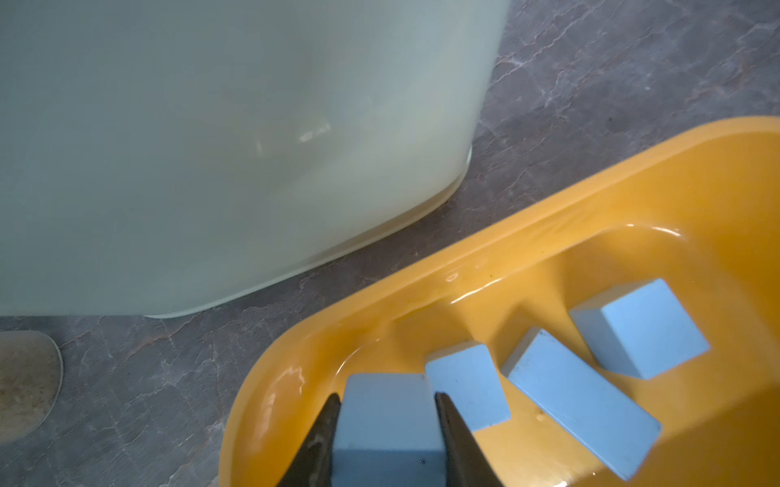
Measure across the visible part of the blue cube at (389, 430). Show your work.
Physical size ≈ 2.9 cm
Opposite edges: (336, 430), (440, 430)
Size in the image = 440 - 336 = 104 px
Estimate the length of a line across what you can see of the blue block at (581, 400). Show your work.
Physical size ≈ 2.7 cm
Opposite edges: (562, 425), (601, 377)
Size in the image = √((601 - 562)² + (425 - 377)²) = 62 px
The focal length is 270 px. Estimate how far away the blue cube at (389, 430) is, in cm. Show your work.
Depth = focal length × physical size / size in the image = 270 × 2.9 / 104 = 7.5 cm
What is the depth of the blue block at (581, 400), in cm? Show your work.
Depth = focal length × physical size / size in the image = 270 × 2.7 / 62 = 11.8 cm
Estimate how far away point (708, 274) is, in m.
0.14
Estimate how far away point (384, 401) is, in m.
0.09
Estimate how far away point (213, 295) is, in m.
0.14
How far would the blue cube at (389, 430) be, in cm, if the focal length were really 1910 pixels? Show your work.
Depth = focal length × physical size / size in the image = 1910 × 2.9 / 104 = 53.3 cm
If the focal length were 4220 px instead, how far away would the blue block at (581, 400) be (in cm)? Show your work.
Depth = focal length × physical size / size in the image = 4220 × 2.7 / 62 = 183.8 cm
